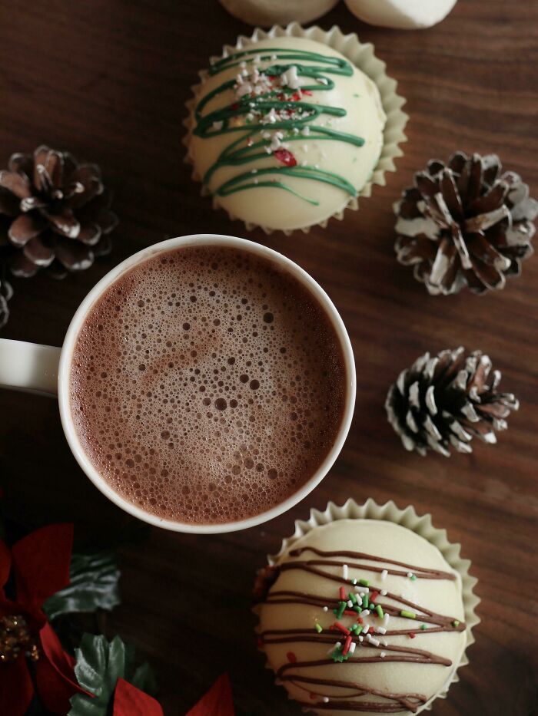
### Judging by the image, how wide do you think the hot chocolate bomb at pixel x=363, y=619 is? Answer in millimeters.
Around 60 mm, I'd say.

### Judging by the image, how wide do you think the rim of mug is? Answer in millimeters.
Around 81 mm, I'd say.

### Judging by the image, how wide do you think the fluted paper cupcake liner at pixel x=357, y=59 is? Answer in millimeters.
Around 68 mm, I'd say.

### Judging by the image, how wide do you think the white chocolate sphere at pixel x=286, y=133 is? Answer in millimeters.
Around 57 mm, I'd say.

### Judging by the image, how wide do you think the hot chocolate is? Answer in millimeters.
Around 77 mm, I'd say.

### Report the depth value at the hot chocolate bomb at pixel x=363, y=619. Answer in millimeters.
It's 315 mm away.

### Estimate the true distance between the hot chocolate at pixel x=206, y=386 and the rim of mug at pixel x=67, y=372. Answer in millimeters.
Approximately 39 mm.

